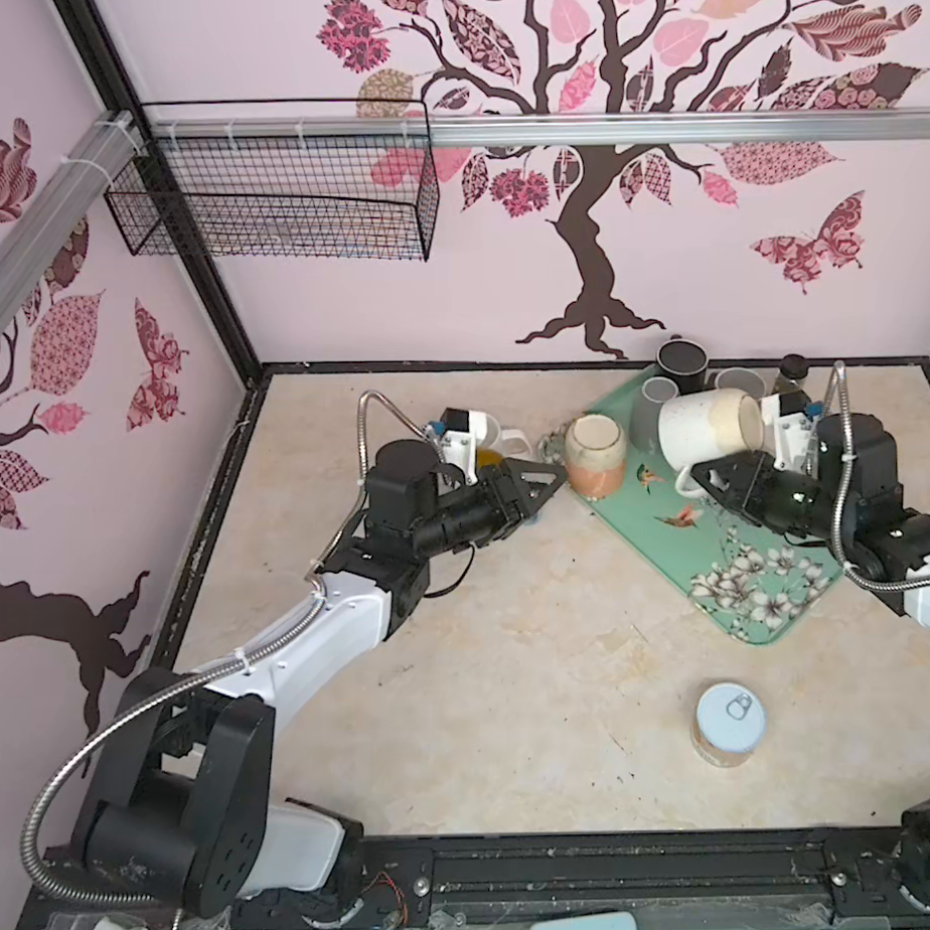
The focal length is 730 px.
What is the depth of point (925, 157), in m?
1.03
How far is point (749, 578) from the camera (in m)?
0.98
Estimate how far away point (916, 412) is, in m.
1.18
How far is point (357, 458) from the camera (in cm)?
64.2
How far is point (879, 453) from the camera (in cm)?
63.1
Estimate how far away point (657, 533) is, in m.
1.02
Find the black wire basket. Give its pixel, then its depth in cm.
(240, 165), 95.0 cm
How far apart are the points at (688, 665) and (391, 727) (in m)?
0.37
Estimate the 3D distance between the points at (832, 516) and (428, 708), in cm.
53.6
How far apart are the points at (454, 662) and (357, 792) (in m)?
0.18
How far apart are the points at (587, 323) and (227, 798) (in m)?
0.92
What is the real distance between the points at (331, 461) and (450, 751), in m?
0.47
